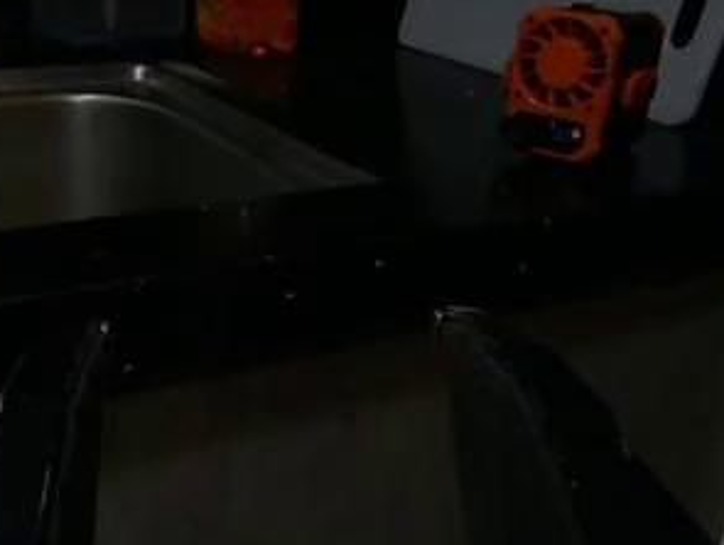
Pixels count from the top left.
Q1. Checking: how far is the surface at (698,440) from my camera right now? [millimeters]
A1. From where the picture was taken, the surface at (698,440) is about 724 millimeters away.

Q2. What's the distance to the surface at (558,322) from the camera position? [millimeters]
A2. Relative to the camera, the surface at (558,322) sits at a depth of 588 millimeters.

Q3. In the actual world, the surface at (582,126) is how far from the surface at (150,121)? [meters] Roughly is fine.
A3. The real-world distance between the surface at (582,126) and the surface at (150,121) is approximately 0.35 meters.

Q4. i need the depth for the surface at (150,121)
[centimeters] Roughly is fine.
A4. The range from the camera to the surface at (150,121) is 77 centimeters.

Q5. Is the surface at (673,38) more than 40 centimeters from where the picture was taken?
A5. Yes.

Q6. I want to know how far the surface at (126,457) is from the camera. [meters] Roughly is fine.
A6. Looking through the camera, the surface at (126,457) is about 0.45 meters away.

